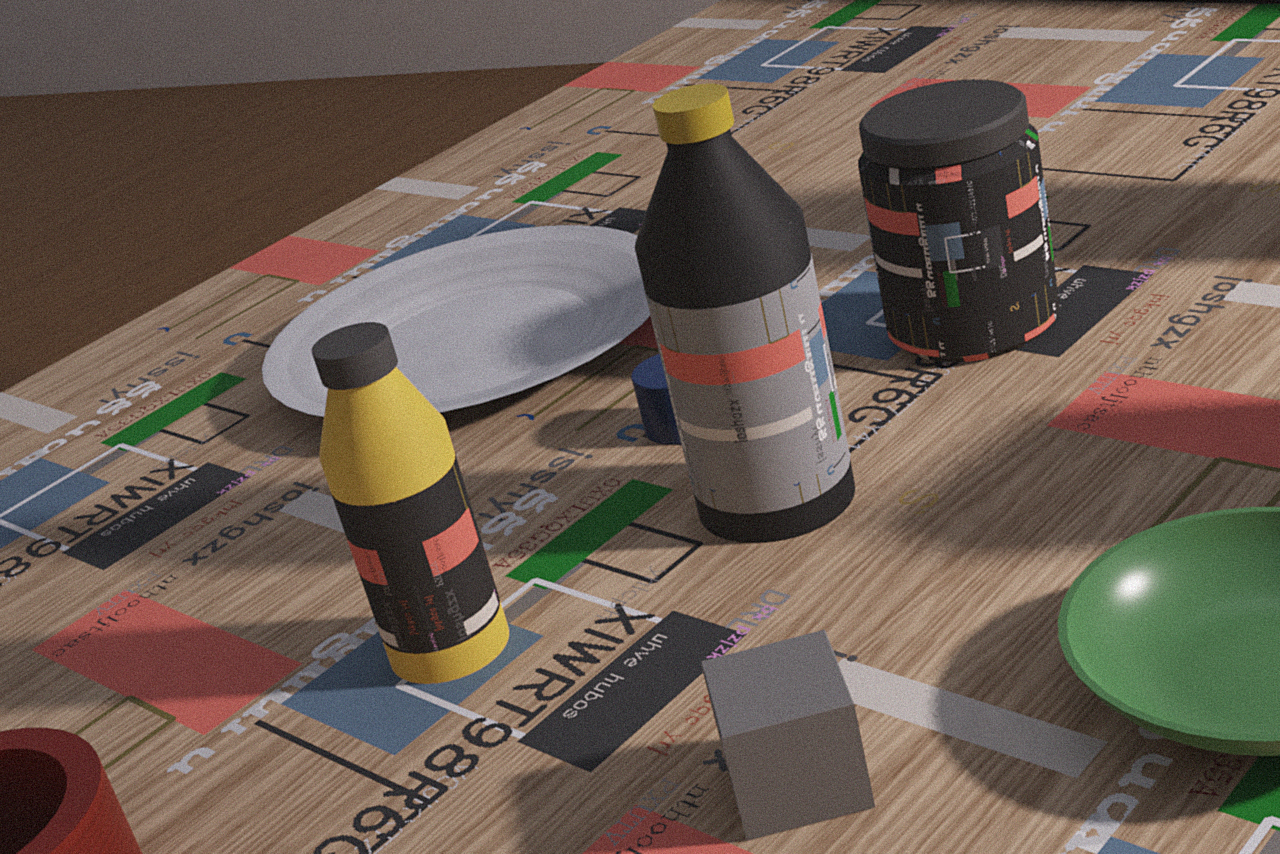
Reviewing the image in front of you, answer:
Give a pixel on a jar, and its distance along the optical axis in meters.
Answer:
(958,220), 0.828 meters

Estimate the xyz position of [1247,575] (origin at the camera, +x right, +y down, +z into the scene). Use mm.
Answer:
(219, 54, 658)

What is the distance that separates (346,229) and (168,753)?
564mm

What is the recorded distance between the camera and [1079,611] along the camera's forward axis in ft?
2.097

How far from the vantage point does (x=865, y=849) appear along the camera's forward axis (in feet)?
1.943

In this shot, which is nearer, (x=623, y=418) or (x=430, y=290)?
(x=623, y=418)

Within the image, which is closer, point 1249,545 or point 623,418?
point 1249,545

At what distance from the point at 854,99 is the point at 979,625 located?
2.042 ft

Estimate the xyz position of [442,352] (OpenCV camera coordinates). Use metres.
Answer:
(-0.109, -0.041, 1.004)

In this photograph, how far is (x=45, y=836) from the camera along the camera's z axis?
615mm

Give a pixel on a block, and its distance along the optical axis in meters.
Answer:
[788,734], 0.590 meters

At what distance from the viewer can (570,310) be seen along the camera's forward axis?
3.333 ft

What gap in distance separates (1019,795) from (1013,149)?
339 millimetres

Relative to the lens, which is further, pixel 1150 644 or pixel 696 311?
pixel 696 311

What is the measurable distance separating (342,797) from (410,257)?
483 millimetres

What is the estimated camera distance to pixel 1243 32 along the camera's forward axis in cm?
118.0

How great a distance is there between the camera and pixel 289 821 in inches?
26.46

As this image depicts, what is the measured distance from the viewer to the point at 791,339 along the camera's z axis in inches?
28.74

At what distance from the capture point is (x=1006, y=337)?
85.7 centimetres
